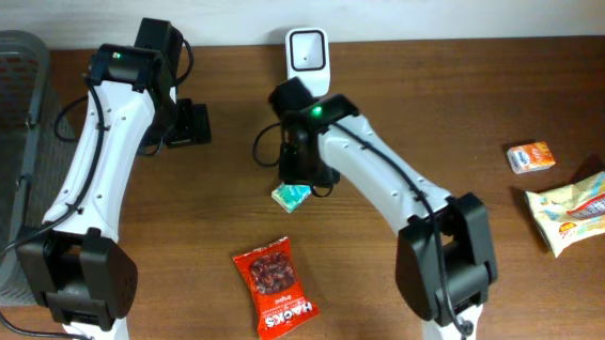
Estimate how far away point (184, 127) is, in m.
0.732
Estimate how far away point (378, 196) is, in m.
0.558
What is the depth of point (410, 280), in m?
0.524
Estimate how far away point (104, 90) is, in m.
0.540
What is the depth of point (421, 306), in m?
0.530
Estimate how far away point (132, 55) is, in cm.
55.9
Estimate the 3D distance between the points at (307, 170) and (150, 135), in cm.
24.4
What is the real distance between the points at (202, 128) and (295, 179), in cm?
17.1
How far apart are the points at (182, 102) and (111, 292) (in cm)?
34.9
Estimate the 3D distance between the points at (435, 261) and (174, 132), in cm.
41.4
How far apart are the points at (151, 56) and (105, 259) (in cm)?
24.1
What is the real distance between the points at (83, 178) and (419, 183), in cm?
35.3
